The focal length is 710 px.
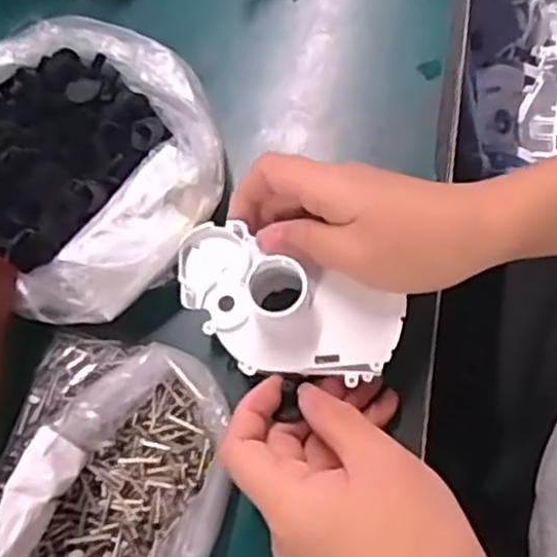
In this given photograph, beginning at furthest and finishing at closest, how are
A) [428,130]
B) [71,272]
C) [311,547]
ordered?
[428,130] > [71,272] > [311,547]

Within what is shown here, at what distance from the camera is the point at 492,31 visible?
2.171 ft

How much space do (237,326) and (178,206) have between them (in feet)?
0.23

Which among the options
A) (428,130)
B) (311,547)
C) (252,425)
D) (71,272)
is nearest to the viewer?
(311,547)

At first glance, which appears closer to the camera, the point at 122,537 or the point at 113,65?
the point at 122,537

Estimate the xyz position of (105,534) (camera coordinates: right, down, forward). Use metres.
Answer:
(-0.074, 0.111, 0.344)

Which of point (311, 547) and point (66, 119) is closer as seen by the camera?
point (311, 547)

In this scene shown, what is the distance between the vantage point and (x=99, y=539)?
34.3 centimetres

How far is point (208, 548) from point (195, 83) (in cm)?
23.8

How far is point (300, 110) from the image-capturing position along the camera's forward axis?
1.339 ft

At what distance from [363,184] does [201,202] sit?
0.310 ft

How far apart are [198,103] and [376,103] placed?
4.04 inches

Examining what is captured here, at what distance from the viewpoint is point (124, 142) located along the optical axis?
39.1 cm

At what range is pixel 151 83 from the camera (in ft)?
1.30

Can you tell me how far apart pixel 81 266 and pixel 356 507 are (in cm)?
16.7

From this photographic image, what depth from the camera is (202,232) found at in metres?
0.34

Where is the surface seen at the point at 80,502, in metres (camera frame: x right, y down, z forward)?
(-0.087, 0.098, 0.348)

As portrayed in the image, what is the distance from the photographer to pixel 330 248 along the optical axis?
1.026ft

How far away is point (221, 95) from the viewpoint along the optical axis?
42.5 centimetres

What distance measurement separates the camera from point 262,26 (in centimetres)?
43.9

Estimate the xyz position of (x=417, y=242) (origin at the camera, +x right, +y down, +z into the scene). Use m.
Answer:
(0.059, -0.016, 0.296)

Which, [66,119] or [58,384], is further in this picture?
[66,119]

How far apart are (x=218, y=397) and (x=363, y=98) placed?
0.19 meters
